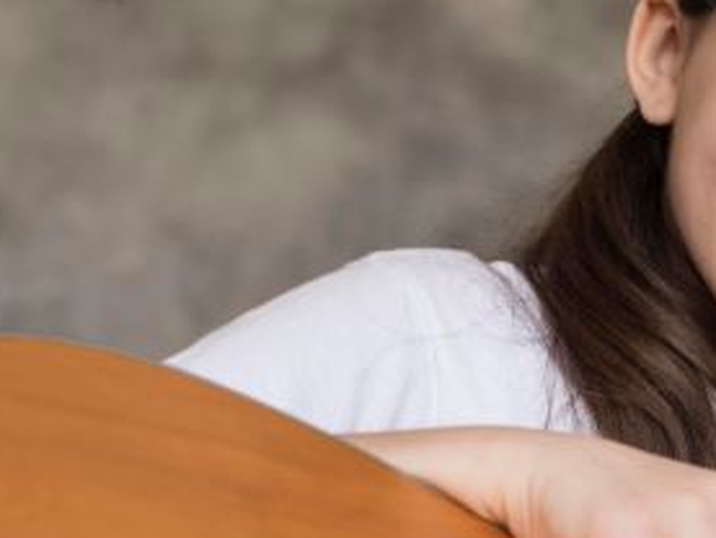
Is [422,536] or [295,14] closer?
[422,536]

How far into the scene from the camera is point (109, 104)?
14.0 ft

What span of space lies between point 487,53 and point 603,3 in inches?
11.0

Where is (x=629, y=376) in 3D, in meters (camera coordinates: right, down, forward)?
(0.21, 0.08, 1.71)

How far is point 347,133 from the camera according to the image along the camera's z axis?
4394mm

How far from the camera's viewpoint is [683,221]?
1782 millimetres

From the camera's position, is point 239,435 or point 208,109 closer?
point 239,435

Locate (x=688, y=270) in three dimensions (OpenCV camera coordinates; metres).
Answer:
(0.27, 0.00, 1.81)

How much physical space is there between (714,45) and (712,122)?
75 millimetres

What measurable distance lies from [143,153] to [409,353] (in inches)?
106

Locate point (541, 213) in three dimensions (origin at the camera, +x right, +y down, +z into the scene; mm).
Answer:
(176, -53, 2113)

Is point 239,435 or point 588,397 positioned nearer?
point 239,435

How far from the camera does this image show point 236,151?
4.32 metres

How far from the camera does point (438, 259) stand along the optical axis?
1.72 metres

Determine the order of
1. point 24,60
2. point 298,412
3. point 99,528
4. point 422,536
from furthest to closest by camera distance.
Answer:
point 24,60
point 298,412
point 422,536
point 99,528

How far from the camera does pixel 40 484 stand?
931mm

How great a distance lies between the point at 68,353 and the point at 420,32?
3472mm

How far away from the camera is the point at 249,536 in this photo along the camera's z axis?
1016 millimetres

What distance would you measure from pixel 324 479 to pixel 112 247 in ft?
10.4

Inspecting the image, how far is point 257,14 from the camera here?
4.39m

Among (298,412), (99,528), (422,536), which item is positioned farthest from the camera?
(298,412)

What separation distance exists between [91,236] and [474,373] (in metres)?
2.66

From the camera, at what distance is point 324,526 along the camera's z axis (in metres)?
1.08
